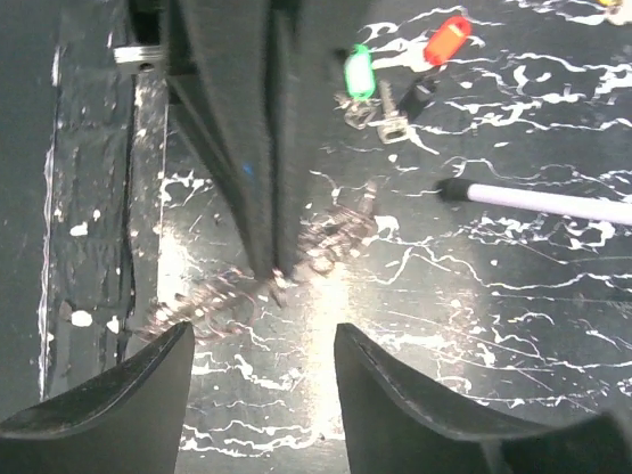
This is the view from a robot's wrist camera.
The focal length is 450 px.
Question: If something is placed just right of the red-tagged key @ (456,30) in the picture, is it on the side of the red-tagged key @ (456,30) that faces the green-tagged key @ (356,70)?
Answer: no

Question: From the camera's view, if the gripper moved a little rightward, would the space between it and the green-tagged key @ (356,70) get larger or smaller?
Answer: smaller

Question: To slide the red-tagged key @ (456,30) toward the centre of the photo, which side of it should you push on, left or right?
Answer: right

